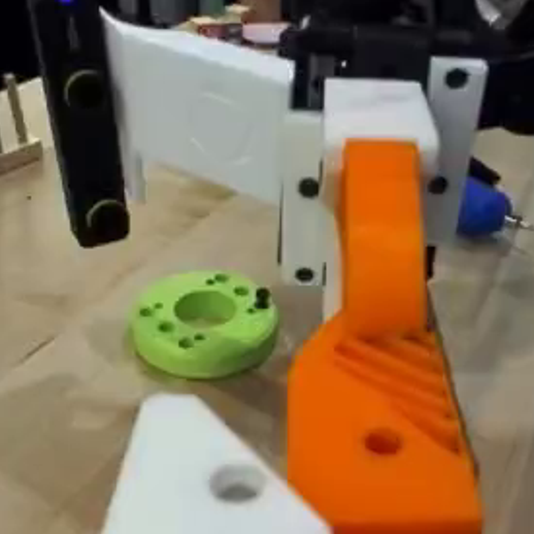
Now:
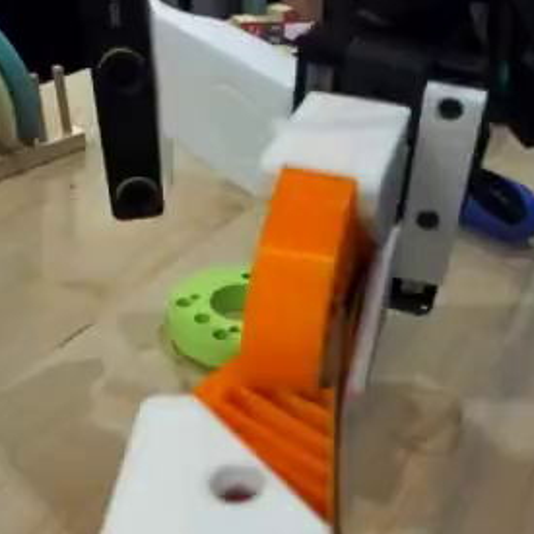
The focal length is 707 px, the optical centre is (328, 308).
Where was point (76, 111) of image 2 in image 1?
[31, 120]
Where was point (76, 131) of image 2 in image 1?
[32, 140]
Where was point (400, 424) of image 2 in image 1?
hidden
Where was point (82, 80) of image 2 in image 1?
[34, 91]
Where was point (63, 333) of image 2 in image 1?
[24, 348]
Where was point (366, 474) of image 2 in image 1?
hidden
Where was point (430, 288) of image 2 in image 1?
moved
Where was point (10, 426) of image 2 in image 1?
out of view
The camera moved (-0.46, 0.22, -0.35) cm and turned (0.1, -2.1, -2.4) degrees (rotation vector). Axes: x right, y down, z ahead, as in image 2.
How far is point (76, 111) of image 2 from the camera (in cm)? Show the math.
Same point in image 1: (31, 120)
Lens distortion: small
Corrected for the turn = (31, 120) rotated by (-0.1, 2.1, 2.4) degrees = (69, 112)
Disparity in x = 69 − 76 = -7 px, too small to triangulate
Estimated depth ≈ 70.7 cm
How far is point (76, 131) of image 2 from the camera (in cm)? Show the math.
Same point in image 1: (32, 140)
Lens distortion: small
Corrected for the turn = (32, 140) rotated by (-0.1, 2.1, 2.4) degrees = (69, 132)
Disparity in x = 69 − 76 = -7 px, too small to triangulate
Estimated depth ≈ 62.7 cm
